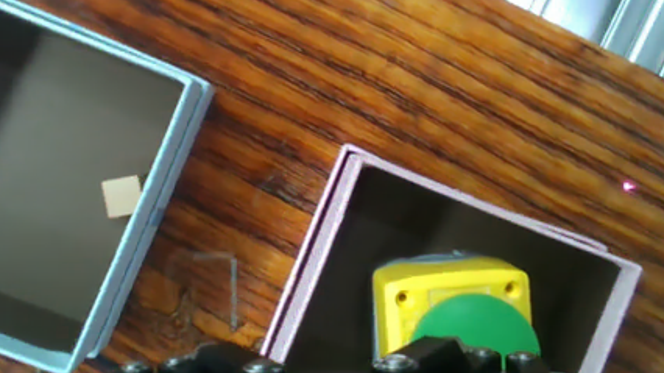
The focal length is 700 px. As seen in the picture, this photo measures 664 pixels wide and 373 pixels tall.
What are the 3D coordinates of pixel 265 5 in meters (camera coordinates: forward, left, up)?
(0.388, 0.037, 0.101)

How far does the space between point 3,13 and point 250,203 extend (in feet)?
0.539

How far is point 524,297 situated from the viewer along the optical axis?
1.083ft

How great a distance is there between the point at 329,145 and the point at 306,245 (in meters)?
0.064

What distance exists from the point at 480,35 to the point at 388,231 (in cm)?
12.3

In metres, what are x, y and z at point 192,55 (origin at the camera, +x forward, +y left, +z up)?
(0.388, 0.077, 0.073)

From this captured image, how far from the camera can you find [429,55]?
1.294 feet

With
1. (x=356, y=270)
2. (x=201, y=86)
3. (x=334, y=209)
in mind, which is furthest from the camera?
(x=356, y=270)

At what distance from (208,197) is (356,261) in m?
0.089

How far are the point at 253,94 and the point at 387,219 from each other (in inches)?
4.01

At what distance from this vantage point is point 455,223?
0.391m

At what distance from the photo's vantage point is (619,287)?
13.17 inches

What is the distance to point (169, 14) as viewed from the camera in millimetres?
386

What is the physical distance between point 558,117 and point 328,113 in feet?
0.433

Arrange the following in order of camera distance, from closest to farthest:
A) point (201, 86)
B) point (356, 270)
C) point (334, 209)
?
1. point (334, 209)
2. point (201, 86)
3. point (356, 270)

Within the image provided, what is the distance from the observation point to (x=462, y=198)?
12.49 inches

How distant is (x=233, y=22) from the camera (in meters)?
0.388

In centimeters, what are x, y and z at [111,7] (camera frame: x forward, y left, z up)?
(38.4, 12.1, 9.8)

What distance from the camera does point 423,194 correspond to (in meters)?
0.389

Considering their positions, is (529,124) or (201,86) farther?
(529,124)

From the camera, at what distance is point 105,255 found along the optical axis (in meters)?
0.384

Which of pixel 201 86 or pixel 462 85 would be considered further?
pixel 462 85
